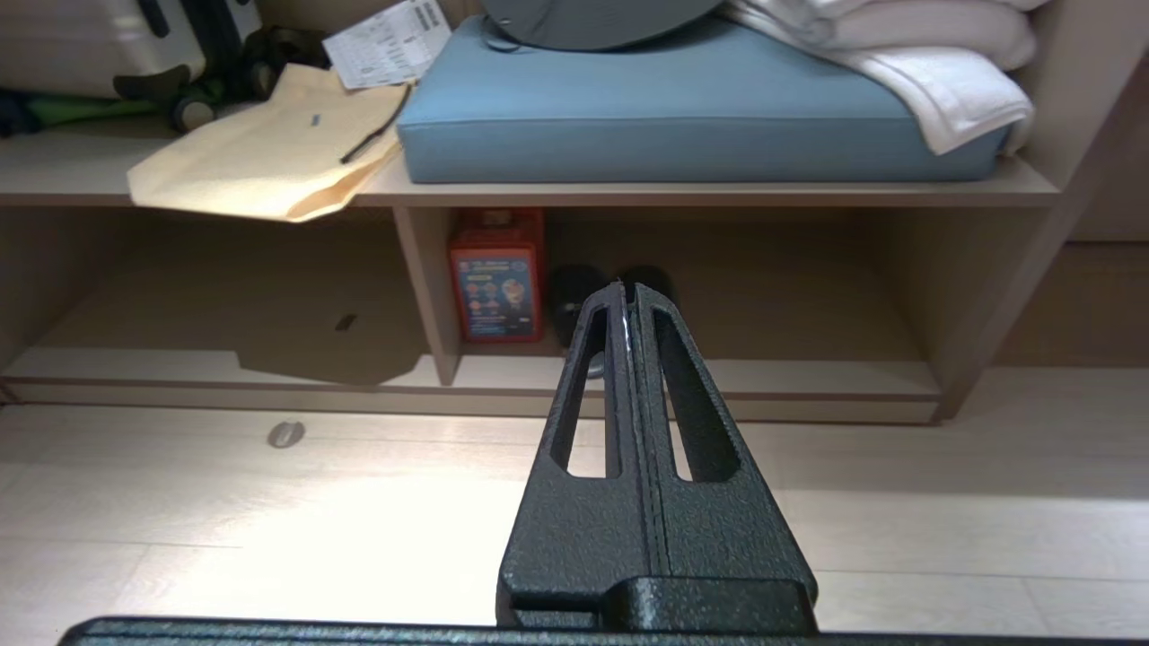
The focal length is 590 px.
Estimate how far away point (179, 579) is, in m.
0.798
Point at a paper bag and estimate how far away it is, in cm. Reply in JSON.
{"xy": [253, 167], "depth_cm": 75.7}
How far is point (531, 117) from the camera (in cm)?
68.3
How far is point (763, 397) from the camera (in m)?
0.920
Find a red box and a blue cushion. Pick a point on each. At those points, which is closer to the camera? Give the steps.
Red box: pixel (496, 240), depth ≈ 91.7 cm
Blue cushion: pixel (707, 106), depth ≈ 67.6 cm
Comparison: 67.6 < 91.7
Closer to the camera: blue cushion
